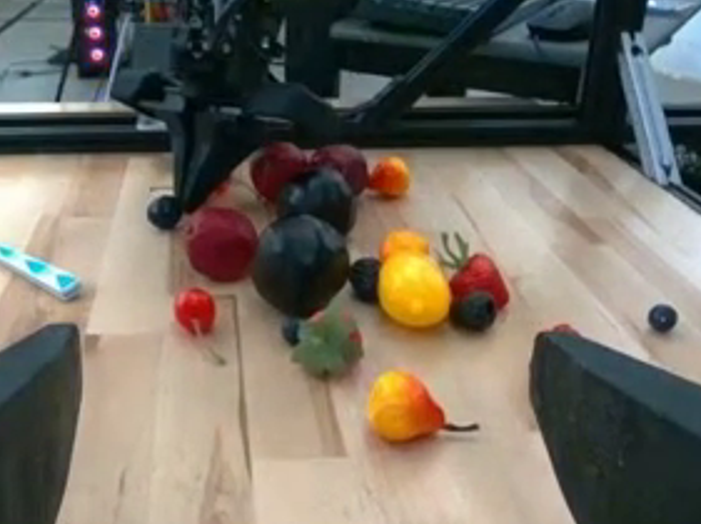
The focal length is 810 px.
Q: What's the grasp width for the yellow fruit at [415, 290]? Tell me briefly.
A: Around 3.8cm across.
